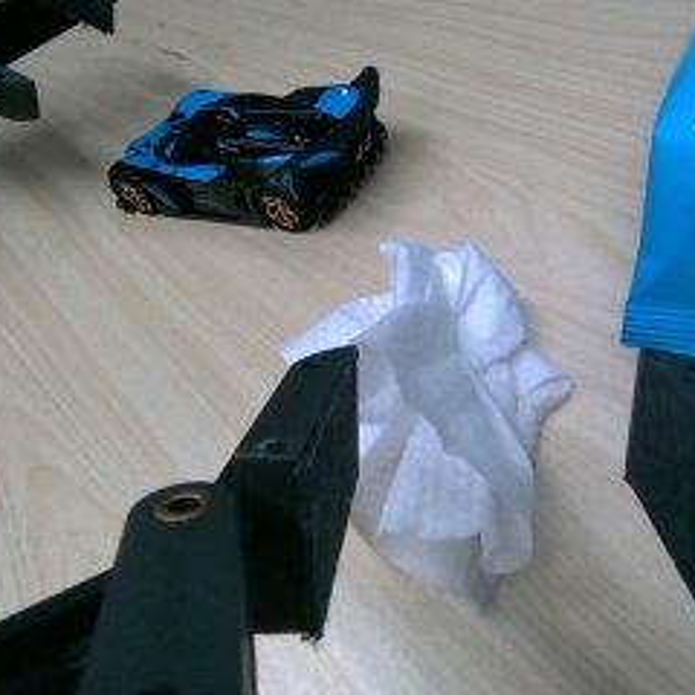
Would it be a mistake to describe the toy car as being to the left of the wipe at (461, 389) in this photo?
A) no
B) yes
A
If the photo were read like a map with north at the top, which of the wipe or the toy car would be further south?
A) the toy car
B) the wipe
B
To focus on the wipe instead of the toy car, should a photographer set the lens nearer or farther?
A) nearer
B) farther
A
If pixel rows were numbered from the bottom of the photo upward, which of the toy car or the wipe would sit on a higher-numbered row?
A) the wipe
B) the toy car
B
Going by the picture, should the wipe be shifted right or left to make it less off-centre?
A) left
B) right
A
